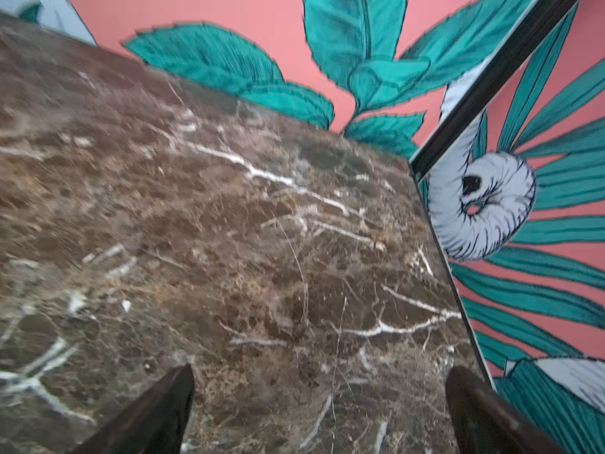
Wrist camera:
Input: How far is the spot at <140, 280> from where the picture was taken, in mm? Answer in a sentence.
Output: The spot at <140, 280> is at a depth of 216 mm.
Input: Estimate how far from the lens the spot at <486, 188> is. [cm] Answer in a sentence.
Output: The range from the camera to the spot at <486, 188> is 39.1 cm.
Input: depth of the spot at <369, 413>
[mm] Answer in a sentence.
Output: Looking through the camera, the spot at <369, 413> is about 214 mm away.
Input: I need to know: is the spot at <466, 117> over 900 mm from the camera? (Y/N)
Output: N
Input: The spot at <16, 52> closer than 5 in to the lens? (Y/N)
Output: N
